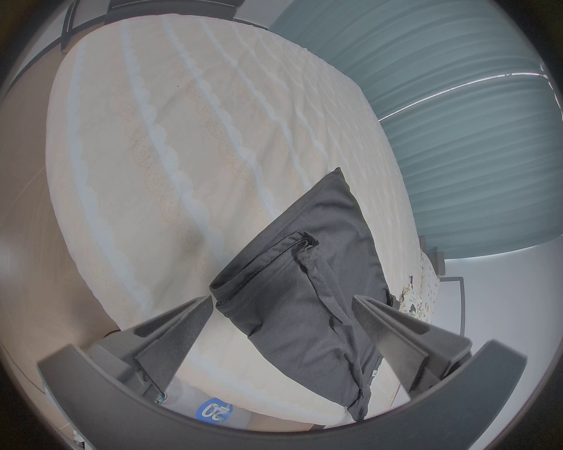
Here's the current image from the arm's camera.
(1) What's the range from the camera to the spot at pixel [306, 361]?
Solution: 14.9 cm
(2) Roughly how far is the spot at pixel [376, 185] from the spot at pixel [371, 257] in the actual scene?
Solution: 24.7 cm
(3) Nearer to camera: the spot at pixel [371, 257], or the spot at pixel [187, 300]?
Solution: the spot at pixel [187, 300]
(4) If you stretched a string from the spot at pixel [268, 121] straight to the spot at pixel [223, 178], how long would it be?
Solution: 11.3 cm
(5) What's farther from the viewpoint: the spot at pixel [223, 178] or the spot at pixel [268, 121]?
Solution: the spot at pixel [268, 121]
(6) Find the distance between the spot at pixel [376, 185] and the camera.
Solution: 41.9 cm
